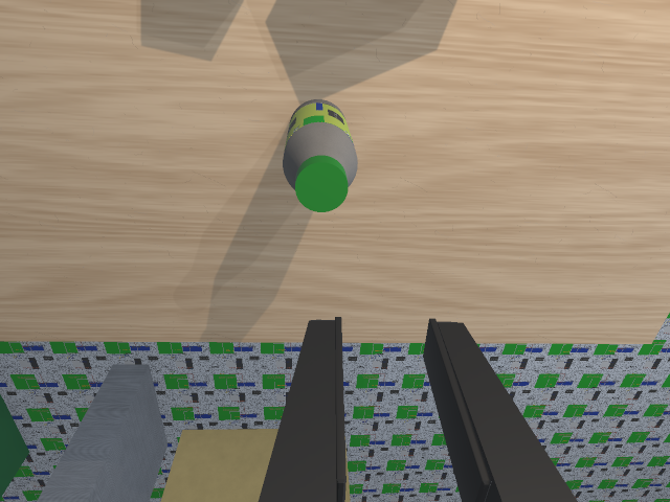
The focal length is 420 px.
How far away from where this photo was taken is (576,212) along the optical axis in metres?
0.401

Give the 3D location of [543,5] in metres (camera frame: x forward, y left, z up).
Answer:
(0.311, -0.156, 0.183)

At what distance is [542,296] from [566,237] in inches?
2.83

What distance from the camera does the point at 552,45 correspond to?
0.326 m

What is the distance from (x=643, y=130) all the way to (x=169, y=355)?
1.602 meters

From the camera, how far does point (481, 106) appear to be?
34.6 centimetres

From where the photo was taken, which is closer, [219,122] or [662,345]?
[219,122]

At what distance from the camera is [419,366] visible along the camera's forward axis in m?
1.687

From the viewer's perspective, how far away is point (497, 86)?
1.112ft

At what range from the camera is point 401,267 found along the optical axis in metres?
0.422

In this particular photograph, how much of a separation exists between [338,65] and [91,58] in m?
0.186

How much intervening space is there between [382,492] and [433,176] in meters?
2.180

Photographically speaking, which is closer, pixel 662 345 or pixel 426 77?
pixel 426 77

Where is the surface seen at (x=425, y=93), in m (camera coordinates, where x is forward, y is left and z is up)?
(0.339, -0.074, 0.128)

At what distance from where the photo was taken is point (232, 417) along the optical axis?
178.5cm

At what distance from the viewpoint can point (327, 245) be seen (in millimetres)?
405

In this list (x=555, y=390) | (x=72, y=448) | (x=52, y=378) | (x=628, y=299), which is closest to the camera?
(x=628, y=299)
